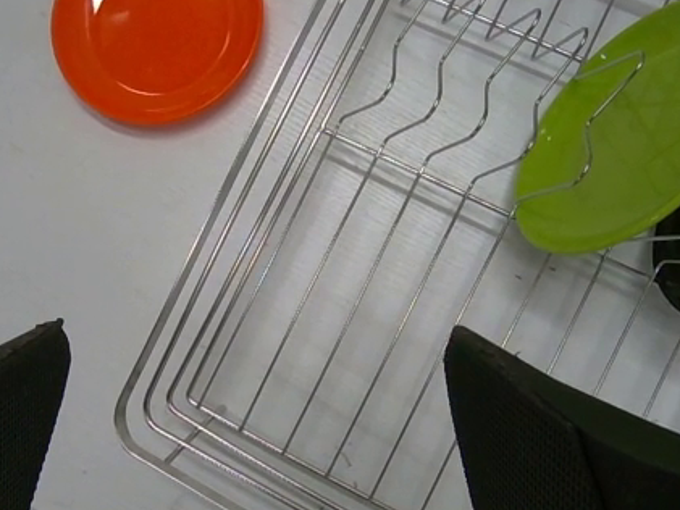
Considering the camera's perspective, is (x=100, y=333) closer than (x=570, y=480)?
No

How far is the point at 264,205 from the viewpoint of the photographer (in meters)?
0.429

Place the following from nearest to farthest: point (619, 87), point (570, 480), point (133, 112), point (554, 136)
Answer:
point (570, 480) → point (619, 87) → point (554, 136) → point (133, 112)

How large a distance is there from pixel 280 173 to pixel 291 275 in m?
0.070

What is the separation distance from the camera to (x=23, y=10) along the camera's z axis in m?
0.451

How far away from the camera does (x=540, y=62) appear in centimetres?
43.2

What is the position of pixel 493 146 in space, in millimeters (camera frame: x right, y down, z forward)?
(100, -71, 427)

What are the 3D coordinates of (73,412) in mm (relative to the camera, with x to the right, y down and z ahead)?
(-183, 109, 418)

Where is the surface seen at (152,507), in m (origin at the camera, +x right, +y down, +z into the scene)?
(-0.125, 0.170, 0.410)

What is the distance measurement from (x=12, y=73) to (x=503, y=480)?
46.2 cm

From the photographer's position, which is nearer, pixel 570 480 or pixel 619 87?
pixel 570 480

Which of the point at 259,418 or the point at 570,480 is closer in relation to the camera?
the point at 570,480

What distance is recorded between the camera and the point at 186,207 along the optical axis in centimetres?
43.1

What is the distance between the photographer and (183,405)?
1.367ft

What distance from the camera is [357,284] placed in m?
0.420

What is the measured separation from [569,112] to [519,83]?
4.9cm

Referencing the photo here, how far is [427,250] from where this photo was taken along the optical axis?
421 millimetres

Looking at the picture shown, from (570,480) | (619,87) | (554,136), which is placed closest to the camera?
(570,480)

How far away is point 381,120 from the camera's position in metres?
0.432

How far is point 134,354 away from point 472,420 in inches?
13.21

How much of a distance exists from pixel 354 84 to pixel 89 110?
0.189 meters

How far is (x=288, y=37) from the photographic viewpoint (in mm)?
441

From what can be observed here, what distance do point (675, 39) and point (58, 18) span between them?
0.389 metres
